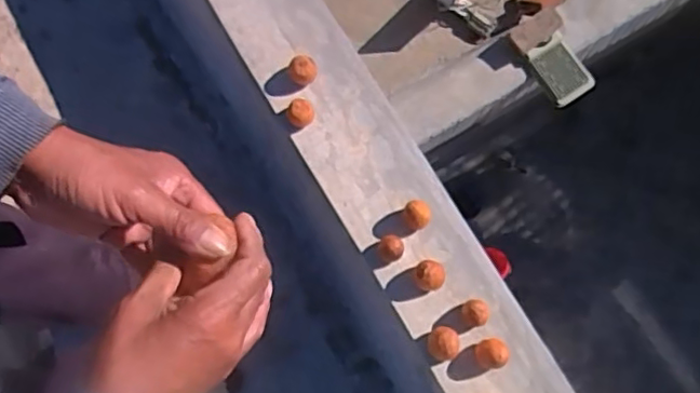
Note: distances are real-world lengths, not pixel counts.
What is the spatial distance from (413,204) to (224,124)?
2.051 ft

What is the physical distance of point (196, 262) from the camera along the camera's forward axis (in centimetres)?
44.4

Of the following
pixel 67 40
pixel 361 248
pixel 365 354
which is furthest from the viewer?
pixel 67 40

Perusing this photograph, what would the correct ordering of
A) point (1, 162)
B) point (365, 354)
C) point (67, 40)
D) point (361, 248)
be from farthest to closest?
point (67, 40)
point (365, 354)
point (361, 248)
point (1, 162)

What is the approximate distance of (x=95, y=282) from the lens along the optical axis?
0.97m

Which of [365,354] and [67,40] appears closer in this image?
[365,354]

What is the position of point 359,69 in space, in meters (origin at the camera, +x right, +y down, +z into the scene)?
(0.018, -0.248, 1.256)

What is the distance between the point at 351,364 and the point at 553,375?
46.3 centimetres

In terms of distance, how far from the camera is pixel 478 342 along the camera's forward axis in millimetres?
1135

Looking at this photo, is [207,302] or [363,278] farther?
[363,278]

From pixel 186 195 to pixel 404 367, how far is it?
1019mm

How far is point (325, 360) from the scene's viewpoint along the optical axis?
55.99 inches

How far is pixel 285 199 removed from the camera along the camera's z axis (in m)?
1.47

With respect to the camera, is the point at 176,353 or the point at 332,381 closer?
the point at 176,353

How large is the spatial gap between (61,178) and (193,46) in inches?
47.55

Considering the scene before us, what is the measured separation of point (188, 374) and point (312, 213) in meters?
1.04

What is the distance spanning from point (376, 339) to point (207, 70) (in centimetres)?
74.9

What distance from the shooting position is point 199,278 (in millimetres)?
448

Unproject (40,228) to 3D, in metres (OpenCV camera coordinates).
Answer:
(-0.385, 0.040, 0.798)

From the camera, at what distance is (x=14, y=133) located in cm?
40.5

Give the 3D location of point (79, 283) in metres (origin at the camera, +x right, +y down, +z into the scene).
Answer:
(-0.384, 0.123, 0.910)

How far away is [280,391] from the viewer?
1413mm

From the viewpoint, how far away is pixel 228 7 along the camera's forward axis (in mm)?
1282
